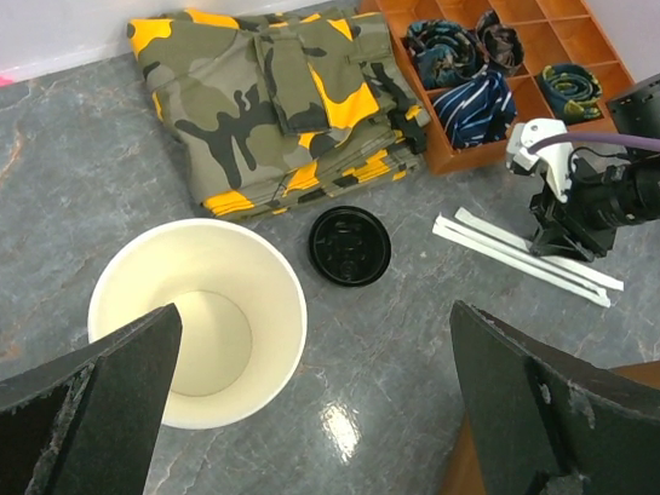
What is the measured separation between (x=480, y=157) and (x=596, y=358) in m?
0.273

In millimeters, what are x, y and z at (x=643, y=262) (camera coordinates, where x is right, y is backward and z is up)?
(412, -627, -19)

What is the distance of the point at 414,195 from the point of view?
1.867ft

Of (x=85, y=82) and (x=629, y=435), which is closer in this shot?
(x=629, y=435)

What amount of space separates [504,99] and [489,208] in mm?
129

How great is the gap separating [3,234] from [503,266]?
530 mm

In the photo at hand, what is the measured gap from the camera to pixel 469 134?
57.0 cm

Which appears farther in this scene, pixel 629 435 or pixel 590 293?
pixel 590 293

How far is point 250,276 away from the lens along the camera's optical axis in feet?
0.796

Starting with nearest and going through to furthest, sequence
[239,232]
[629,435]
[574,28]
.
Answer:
[629,435] → [239,232] → [574,28]

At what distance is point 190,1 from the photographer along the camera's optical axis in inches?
21.38

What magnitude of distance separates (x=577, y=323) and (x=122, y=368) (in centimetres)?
57.6

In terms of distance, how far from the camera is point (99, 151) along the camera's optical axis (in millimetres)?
487

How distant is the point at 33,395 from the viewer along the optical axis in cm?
7.7

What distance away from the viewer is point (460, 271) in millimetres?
549

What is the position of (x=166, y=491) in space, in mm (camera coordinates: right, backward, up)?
(-139, -395, -209)

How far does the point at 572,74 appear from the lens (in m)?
0.630

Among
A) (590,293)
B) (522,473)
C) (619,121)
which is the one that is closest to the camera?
(522,473)

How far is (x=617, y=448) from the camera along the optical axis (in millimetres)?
67

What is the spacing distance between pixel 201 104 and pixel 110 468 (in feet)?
1.456

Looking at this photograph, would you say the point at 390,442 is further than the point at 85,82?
No

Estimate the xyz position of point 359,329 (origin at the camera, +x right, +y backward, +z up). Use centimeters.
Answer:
(3.0, -49.1, -8.5)

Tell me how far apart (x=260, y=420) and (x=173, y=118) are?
0.309 m
